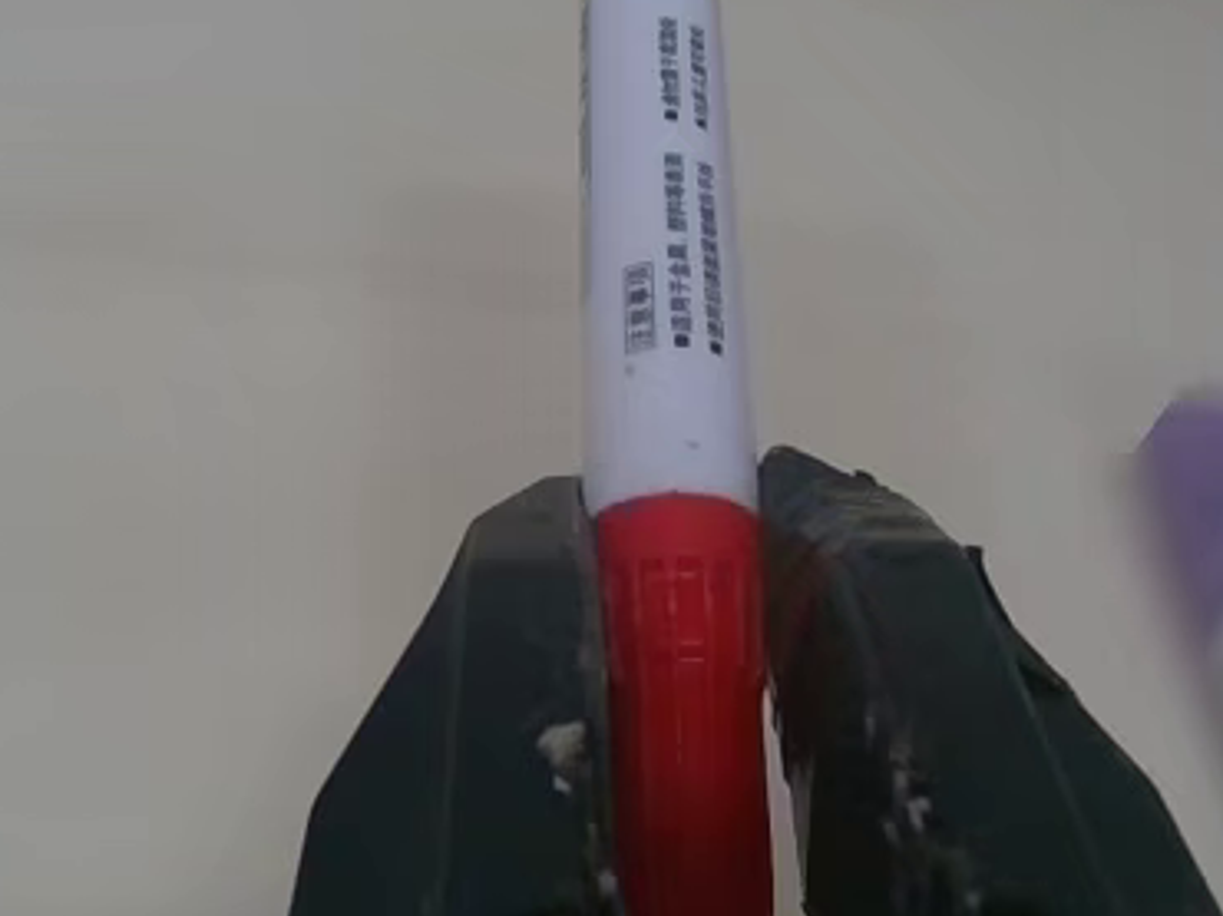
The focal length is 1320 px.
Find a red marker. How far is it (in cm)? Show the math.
Pixel: (672, 434)
Endpoints: (588, 368), (746, 362)
Apparent span = √((746 − 588)² + (368 − 362)²) = 158 px
Physical span ≈ 1.2 cm
Distance = focal length × physical span ÷ apparent span = 1320 × 1.2 ÷ 158 = 10.0 cm
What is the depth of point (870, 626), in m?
0.073
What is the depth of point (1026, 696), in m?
0.069
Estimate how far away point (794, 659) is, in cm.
8.2
